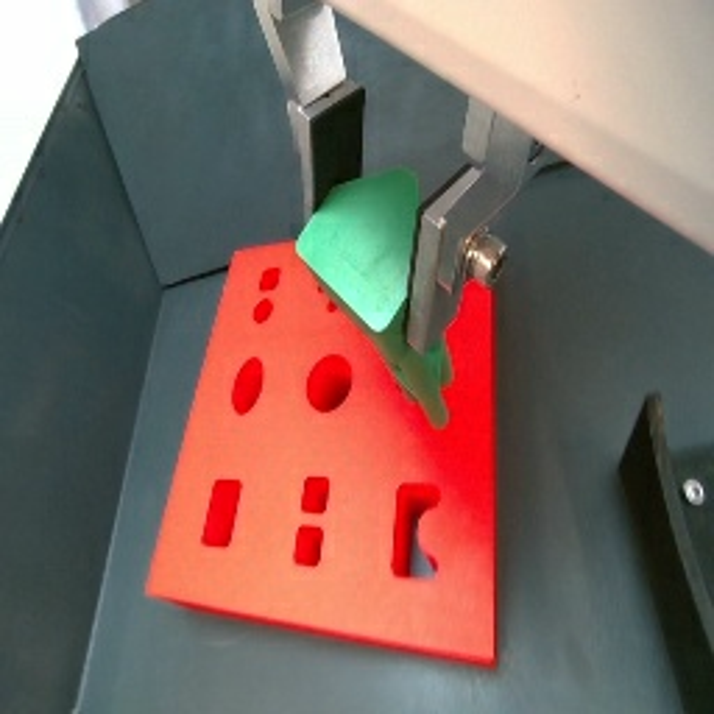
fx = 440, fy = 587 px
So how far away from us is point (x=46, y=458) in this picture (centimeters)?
The depth of point (x=46, y=458) is 35.9 cm.

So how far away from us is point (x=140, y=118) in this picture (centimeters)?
The depth of point (x=140, y=118) is 45.5 cm.

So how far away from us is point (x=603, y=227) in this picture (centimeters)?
The depth of point (x=603, y=227) is 35.3 cm.

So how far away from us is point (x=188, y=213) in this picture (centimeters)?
The depth of point (x=188, y=213) is 46.9 cm.

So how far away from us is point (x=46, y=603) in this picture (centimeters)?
The depth of point (x=46, y=603) is 33.7 cm.

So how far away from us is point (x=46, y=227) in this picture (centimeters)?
The depth of point (x=46, y=227) is 39.8 cm.

